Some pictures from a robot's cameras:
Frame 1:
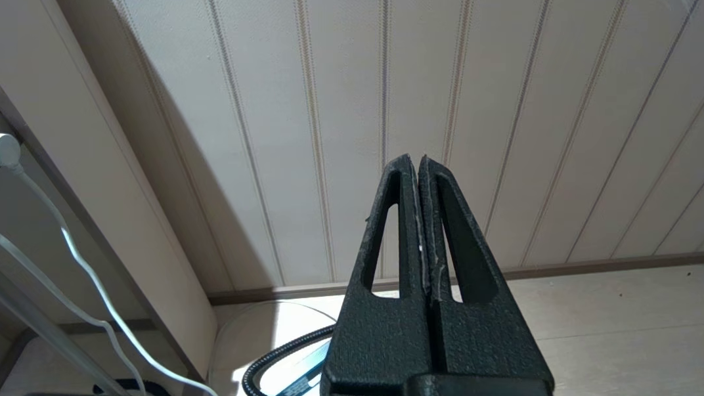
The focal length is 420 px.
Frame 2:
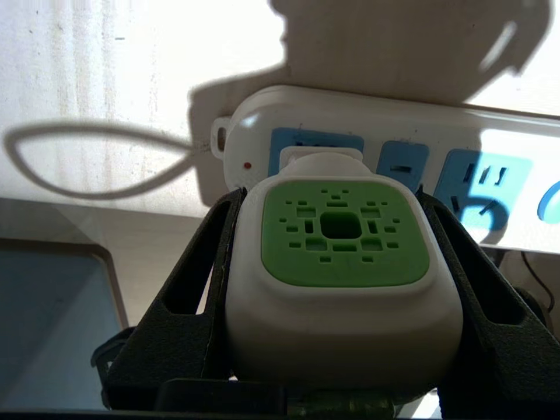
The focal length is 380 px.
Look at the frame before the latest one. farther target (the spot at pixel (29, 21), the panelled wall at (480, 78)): The panelled wall at (480, 78)
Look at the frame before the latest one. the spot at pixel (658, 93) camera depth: 25.5 inches
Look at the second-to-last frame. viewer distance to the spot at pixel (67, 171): 21.4 inches
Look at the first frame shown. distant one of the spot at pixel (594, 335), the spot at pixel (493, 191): The spot at pixel (594, 335)
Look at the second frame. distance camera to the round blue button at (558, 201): 6.0 inches
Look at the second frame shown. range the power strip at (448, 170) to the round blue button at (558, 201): 2.0 inches
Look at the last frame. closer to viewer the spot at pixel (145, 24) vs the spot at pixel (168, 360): The spot at pixel (168, 360)
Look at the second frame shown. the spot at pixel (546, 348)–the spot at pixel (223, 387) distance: 2.4 inches
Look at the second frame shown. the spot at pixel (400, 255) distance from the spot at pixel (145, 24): 5.2 inches
